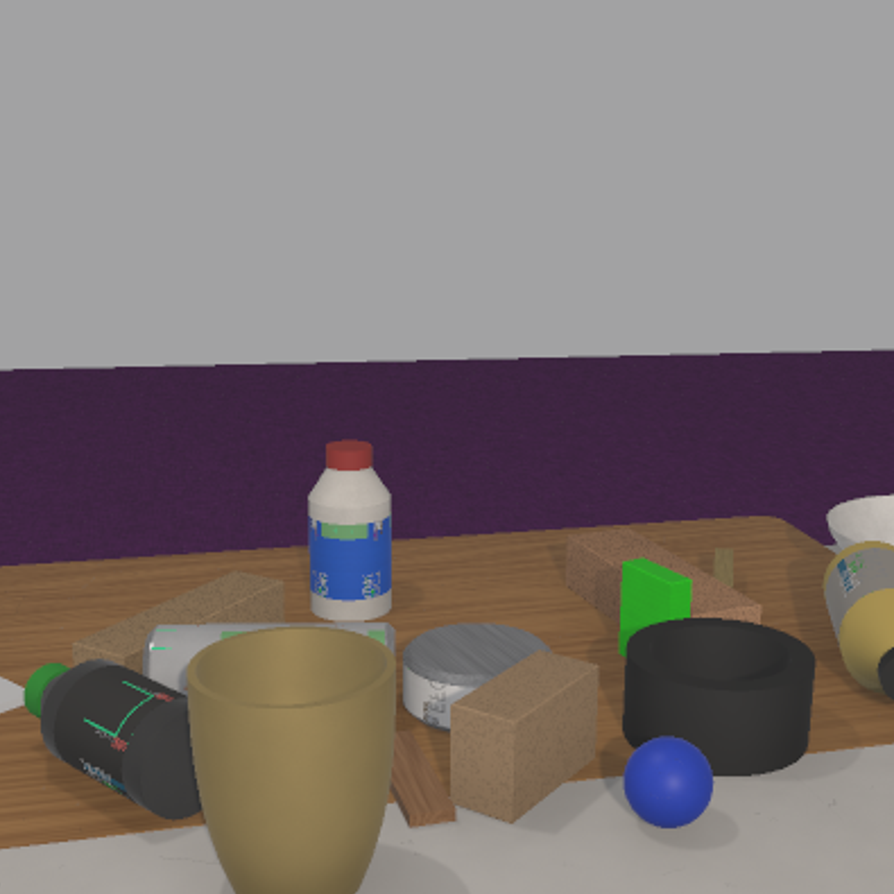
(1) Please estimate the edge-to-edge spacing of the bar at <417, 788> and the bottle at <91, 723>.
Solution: about 2.9 in
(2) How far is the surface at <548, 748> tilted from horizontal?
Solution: about 90 deg
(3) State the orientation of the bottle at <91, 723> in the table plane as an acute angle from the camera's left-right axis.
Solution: about 43 deg
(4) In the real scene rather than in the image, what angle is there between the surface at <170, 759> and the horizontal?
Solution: about 90 deg
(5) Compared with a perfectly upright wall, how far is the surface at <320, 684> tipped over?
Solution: about 2 deg
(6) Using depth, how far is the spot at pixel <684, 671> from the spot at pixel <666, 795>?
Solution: about 6.1 in
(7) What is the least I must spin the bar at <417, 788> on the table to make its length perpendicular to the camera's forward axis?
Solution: about 74 deg
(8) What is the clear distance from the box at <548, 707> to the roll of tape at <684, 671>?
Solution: about 1.0 in
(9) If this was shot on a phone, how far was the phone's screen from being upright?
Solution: about 14 deg
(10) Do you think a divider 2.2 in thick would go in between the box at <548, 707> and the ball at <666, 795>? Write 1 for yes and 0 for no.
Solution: 0
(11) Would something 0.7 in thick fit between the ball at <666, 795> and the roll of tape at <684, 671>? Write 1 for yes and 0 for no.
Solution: 1
